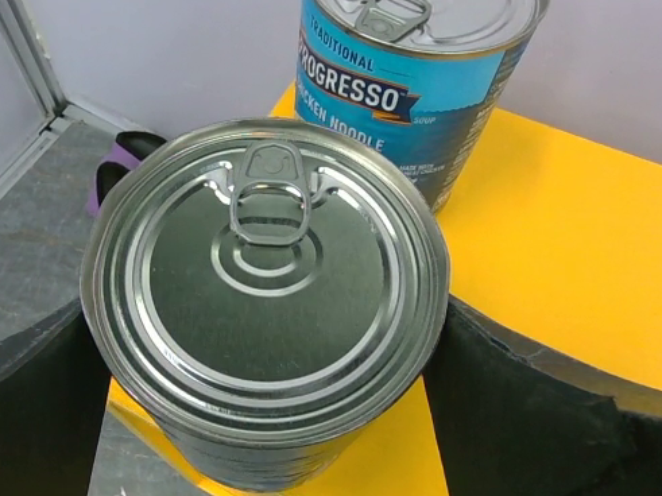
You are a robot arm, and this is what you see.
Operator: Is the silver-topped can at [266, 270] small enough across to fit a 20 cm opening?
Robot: Yes.
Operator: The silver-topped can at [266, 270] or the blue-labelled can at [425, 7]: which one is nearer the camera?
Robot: The silver-topped can.
